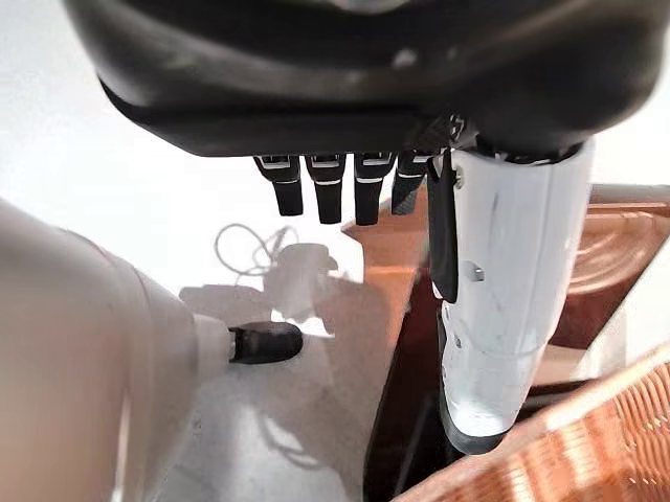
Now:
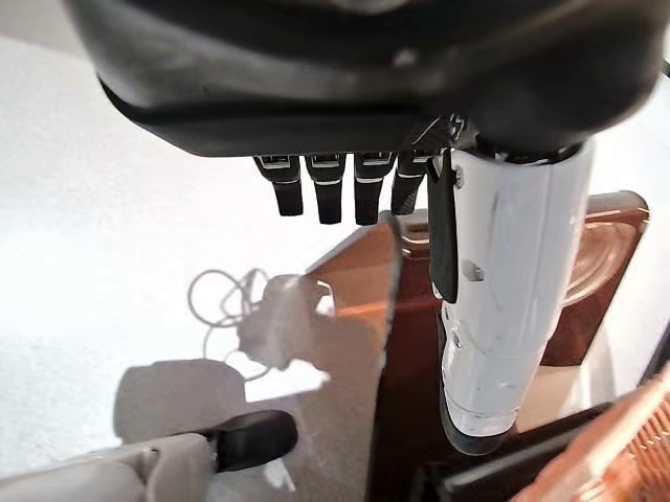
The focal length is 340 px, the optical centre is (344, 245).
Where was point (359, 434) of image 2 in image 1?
[373, 376]
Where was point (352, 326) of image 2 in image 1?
[377, 283]
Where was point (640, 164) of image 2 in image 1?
out of view
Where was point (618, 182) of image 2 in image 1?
out of view
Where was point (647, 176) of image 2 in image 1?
out of view
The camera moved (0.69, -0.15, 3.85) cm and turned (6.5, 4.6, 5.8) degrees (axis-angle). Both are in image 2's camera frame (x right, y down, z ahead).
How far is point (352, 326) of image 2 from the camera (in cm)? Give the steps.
In image 1: (377, 283)
Lens distortion: small
With the camera's turn undone = (377, 283) rotated by (-6.5, -4.6, -5.8) degrees = (356, 320)
Shift in y = 320 - 326 = -6 px, too small to triangulate
Depth by eye ≈ 54.9 cm
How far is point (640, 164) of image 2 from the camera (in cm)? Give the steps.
In image 1: out of view, so can't triangulate
Depth by eye ≈ 93.2 cm
